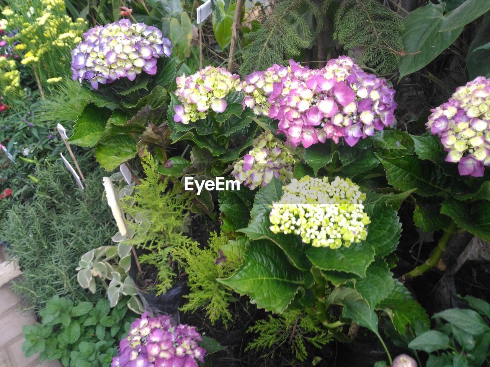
**Please check if the unopened bud cluster seen at [322, 211]'s width goes beyond 200 mm. Write 1 for yes and 0 for no.**
0

**Estimate the camera's range to the hydrangea leaf seen at [265, 224]. Use a full sentence.**
The camera's distance to the hydrangea leaf seen at [265, 224] comes out to 669 mm.

**what length is the hydrangea flower cluster seen at [322, 101]
Use a full sentence.**
At full length, the hydrangea flower cluster seen at [322, 101] measures close to 194 mm.

**What is the distance between the camera and the hydrangea flower cluster seen at [322, 101]? Use a full sentence.**
The photo places the hydrangea flower cluster seen at [322, 101] at a depth of 667 mm.

